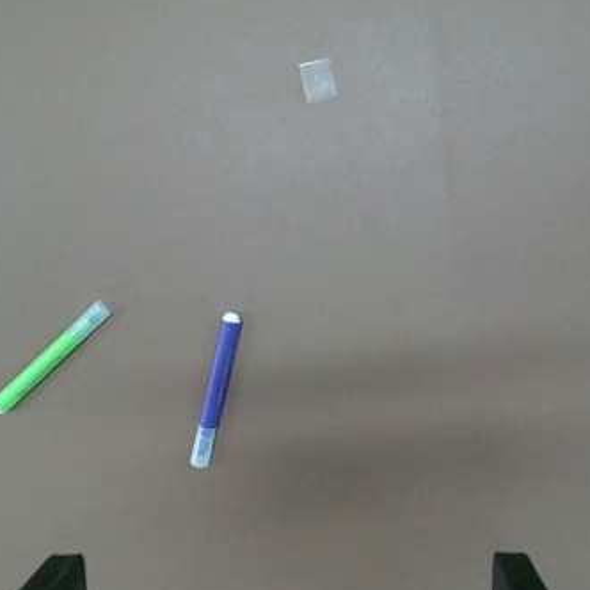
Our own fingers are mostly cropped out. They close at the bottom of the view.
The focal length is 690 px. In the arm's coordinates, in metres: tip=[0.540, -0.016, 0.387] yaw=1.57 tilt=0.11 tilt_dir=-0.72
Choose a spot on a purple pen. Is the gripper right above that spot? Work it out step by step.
Purple pen: at (231, 320)
Where the gripper would land: (356, 304)
Error right in the picture ≈ -0.100 m
Error up in the picture ≈ -0.012 m
Picture right, in the arm's axes = (cos(yaw), sin(yaw)) = (cos(1.57), sin(1.57)) = (0.001, 1.000)
Picture up, in the arm's axes = (-sin(yaw), cos(yaw)) = (-1.000, 0.001)
Move = error right * picture right + error up * picture up = -0.100 * (0.001, 1.000) + (-0.012) * (-1.000, 0.001) = (0.012, -0.100) m
Goal = tip + move = (0.540, -0.016) + (0.012, -0.100) = (0.552, -0.116) m
Length of the move = sqrt(0.012^2 + (-0.100)^2) = 0.101 m
Lined up (within 0.02 m)? 0.101 >= 0.02, so no
